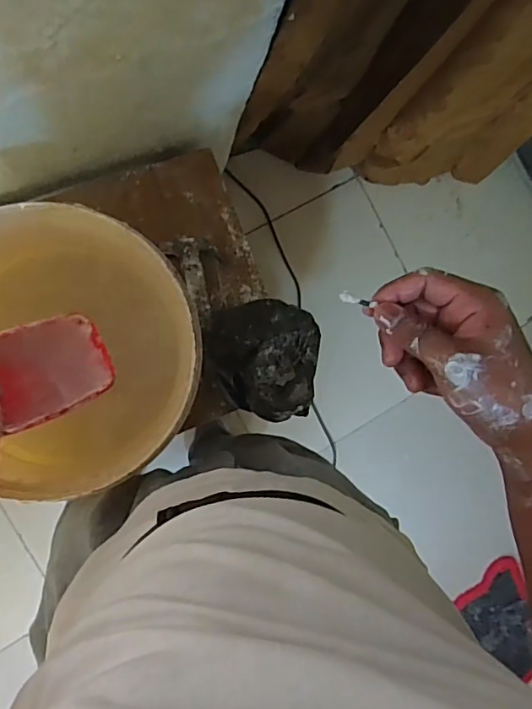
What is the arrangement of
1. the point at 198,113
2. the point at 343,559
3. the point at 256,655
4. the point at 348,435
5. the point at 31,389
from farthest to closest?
the point at 348,435 > the point at 198,113 > the point at 31,389 > the point at 343,559 > the point at 256,655

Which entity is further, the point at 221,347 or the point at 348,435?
the point at 348,435

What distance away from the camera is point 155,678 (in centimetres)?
26.0

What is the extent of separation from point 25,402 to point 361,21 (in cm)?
73.5

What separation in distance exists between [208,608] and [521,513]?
0.21 metres

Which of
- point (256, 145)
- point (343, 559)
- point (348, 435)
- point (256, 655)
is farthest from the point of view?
point (348, 435)

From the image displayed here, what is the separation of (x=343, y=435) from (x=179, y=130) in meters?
0.87

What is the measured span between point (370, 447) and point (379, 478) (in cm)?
8.2

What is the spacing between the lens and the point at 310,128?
1.16 meters

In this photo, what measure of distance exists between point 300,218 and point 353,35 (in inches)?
22.43

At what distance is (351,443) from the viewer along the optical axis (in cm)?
141.8

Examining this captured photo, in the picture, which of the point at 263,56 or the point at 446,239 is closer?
the point at 263,56

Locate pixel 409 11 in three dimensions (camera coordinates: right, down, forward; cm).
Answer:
(20.4, -48.7, 75.8)

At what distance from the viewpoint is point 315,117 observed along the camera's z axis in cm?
113.5

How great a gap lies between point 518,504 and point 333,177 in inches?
47.53

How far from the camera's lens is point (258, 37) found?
678 millimetres

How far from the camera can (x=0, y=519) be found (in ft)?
4.17

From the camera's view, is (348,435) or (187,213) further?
(348,435)

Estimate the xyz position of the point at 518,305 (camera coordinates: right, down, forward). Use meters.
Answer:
(0.811, -0.156, 1.712)

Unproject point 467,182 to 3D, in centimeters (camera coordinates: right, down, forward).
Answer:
(53.8, -45.9, 142.5)

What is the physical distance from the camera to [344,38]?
857 millimetres

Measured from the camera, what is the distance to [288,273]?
1410 millimetres

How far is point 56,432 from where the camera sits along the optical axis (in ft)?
2.64
